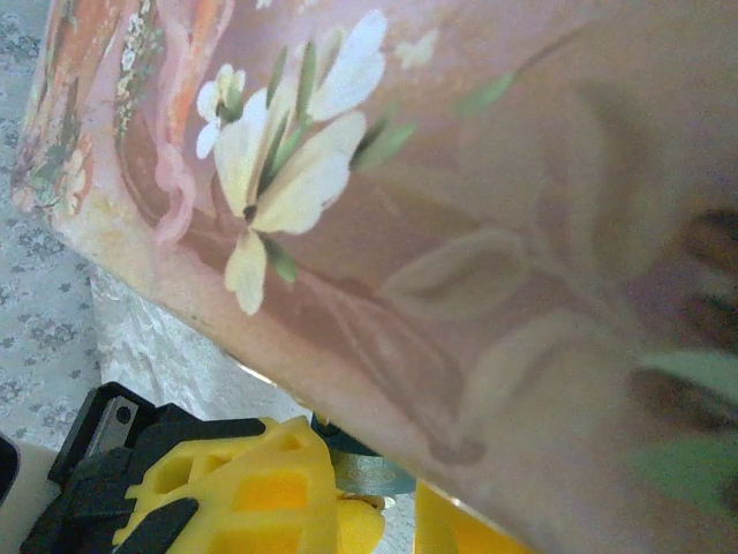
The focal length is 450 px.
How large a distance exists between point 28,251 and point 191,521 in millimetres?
617

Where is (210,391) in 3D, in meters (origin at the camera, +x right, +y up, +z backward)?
(-0.122, -0.088, -0.341)

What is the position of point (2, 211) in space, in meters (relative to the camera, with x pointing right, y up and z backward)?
(-0.425, 0.075, -0.514)

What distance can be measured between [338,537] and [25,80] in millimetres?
664

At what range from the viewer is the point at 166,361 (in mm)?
393

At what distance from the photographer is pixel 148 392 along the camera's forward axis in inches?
17.14

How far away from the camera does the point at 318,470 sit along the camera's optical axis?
7.2 cm

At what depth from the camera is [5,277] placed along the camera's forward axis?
0.521 m

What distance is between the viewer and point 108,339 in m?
0.503

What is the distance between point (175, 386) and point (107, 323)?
0.174m

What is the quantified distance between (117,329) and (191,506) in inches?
19.11

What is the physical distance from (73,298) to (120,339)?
6.21 inches

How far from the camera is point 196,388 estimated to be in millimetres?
358

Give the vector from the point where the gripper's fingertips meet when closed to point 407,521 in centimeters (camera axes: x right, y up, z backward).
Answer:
(0.4, 0.4, 3.6)

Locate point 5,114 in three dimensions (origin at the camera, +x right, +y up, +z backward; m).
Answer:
(-0.418, 0.184, -0.509)

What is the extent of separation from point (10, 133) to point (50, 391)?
0.314m

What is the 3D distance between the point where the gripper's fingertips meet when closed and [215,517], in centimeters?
4.1

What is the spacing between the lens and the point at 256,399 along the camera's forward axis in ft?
0.967

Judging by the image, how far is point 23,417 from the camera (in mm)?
546

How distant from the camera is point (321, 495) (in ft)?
0.224
